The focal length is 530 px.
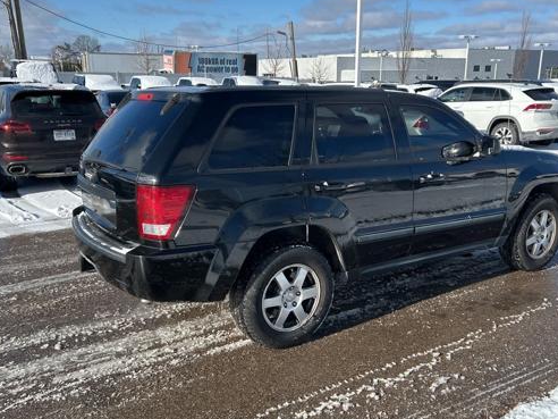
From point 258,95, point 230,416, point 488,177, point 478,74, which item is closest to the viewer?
point 230,416

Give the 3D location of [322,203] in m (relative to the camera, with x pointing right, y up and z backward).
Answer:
(0.32, 0.04, -3.80)

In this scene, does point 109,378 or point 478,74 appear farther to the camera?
point 478,74

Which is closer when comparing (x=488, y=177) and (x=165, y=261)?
(x=165, y=261)

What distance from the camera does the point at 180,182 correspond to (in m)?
3.30

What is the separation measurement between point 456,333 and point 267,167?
2.00 metres

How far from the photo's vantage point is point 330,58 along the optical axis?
6499 cm

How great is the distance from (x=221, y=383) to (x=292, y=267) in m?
0.94

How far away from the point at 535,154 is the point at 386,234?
2.18 metres

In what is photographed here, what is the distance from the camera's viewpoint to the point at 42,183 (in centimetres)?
981

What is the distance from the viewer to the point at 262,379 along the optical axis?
11.3ft

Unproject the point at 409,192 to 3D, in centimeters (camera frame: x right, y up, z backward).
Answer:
(107, 14, -430)

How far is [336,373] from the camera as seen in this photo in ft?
11.6

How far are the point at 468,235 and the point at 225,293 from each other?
2476 millimetres

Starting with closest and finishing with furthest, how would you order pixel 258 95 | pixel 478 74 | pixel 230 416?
1. pixel 230 416
2. pixel 258 95
3. pixel 478 74

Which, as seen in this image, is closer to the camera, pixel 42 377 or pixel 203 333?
pixel 42 377

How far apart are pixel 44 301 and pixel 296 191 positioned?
2.54 m

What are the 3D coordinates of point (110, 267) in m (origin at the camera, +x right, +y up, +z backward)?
(-1.14, -0.39, -3.57)

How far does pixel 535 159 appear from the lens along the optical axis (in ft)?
17.2

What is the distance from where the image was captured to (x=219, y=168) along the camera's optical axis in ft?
11.3

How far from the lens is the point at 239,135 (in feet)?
11.8

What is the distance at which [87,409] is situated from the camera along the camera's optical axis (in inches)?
122

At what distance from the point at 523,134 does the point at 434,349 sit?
1162 centimetres
